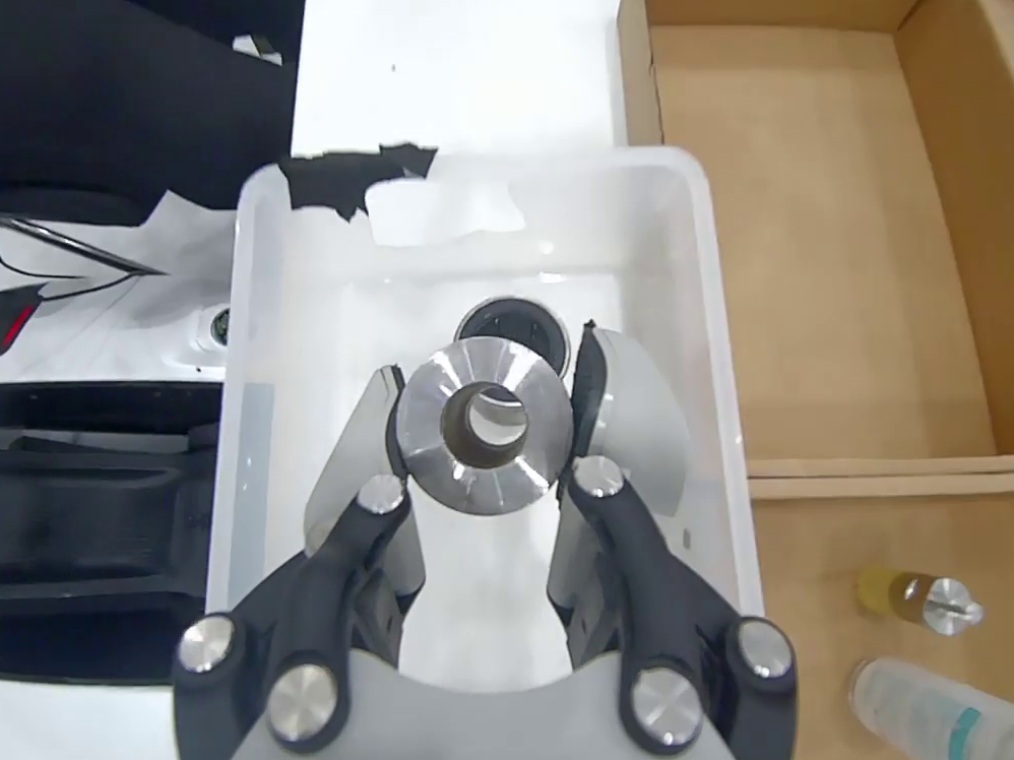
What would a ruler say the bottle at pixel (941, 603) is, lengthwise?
close to 2.2 in
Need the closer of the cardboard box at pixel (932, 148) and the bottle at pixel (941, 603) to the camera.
The bottle, it seems.
